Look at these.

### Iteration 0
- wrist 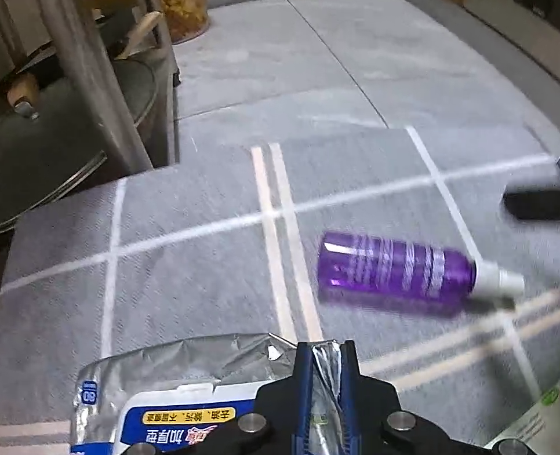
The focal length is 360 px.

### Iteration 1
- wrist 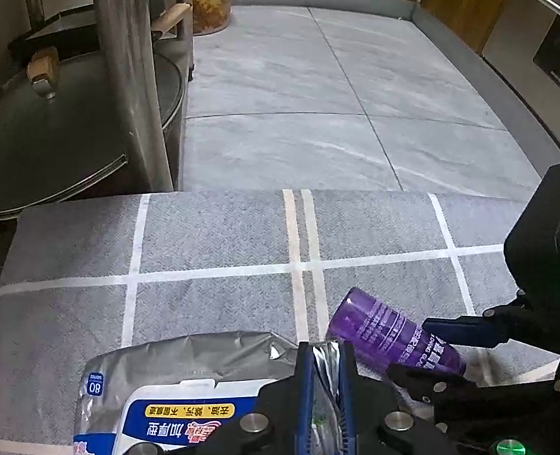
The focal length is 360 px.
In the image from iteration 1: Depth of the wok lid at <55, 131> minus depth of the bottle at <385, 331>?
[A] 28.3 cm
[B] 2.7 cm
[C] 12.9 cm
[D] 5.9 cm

[C] 12.9 cm

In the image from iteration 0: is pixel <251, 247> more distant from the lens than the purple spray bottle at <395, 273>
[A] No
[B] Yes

[B] Yes

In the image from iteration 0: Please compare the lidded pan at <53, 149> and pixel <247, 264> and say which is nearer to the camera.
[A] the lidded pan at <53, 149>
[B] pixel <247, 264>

[B] pixel <247, 264>

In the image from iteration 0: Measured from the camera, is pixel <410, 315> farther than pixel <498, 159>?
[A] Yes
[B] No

[B] No

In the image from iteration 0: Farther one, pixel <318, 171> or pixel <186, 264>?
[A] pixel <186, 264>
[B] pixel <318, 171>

[B] pixel <318, 171>

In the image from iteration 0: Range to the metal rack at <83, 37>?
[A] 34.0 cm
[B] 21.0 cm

[B] 21.0 cm

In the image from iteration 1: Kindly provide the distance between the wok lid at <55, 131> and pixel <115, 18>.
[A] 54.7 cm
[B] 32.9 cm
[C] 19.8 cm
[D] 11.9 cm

[C] 19.8 cm

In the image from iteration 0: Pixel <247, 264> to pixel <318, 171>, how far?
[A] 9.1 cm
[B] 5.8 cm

[A] 9.1 cm

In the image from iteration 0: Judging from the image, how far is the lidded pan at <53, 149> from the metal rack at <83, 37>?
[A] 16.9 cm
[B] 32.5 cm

[A] 16.9 cm

